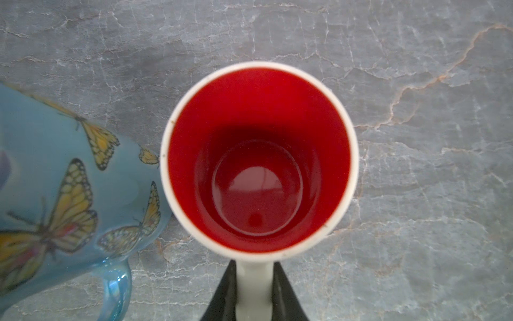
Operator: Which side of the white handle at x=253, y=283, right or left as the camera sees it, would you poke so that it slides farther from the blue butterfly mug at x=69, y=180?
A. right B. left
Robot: B
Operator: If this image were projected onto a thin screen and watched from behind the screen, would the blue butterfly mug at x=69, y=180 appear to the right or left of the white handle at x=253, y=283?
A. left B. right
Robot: B
